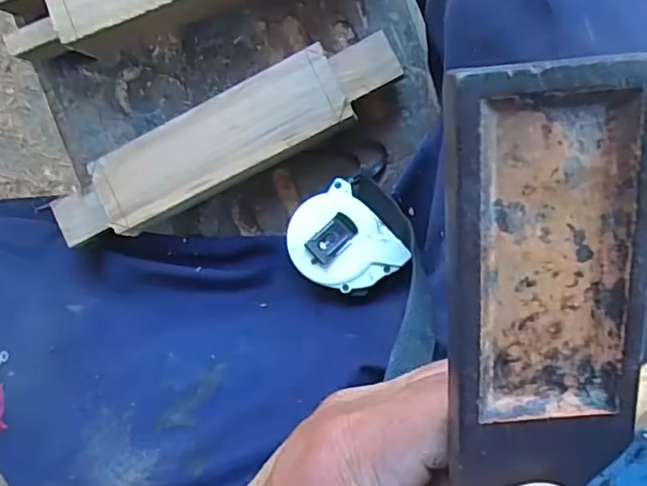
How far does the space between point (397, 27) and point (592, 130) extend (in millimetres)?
295

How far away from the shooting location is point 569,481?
0.448 feet

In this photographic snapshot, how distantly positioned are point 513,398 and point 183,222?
319 millimetres

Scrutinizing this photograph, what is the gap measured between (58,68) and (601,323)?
396 millimetres

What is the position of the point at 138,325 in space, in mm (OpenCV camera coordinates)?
(-120, 53, 379)

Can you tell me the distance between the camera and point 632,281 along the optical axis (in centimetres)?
12.3

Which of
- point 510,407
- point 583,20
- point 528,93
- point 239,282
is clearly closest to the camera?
point 528,93

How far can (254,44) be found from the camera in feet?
1.297

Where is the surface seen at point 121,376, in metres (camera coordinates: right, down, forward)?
(-0.123, 0.081, 0.358)

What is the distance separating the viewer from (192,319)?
380 millimetres

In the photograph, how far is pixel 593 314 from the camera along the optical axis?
12.9cm

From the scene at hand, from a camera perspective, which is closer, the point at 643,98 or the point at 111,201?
the point at 643,98

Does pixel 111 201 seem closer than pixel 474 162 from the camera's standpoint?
No

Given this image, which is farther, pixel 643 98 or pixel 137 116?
pixel 137 116

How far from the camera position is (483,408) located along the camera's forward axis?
132mm

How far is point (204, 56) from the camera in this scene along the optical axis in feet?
1.319

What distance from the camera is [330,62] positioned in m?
0.365

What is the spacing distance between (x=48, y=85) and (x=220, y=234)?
15.9 centimetres

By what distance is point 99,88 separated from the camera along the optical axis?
409 millimetres

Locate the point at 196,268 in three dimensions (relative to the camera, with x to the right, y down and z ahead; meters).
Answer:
(-0.087, 0.017, 0.402)

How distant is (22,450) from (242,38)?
0.298 m

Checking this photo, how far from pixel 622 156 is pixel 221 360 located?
285mm

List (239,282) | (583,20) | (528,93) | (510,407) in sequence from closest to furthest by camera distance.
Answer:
(528,93), (510,407), (583,20), (239,282)
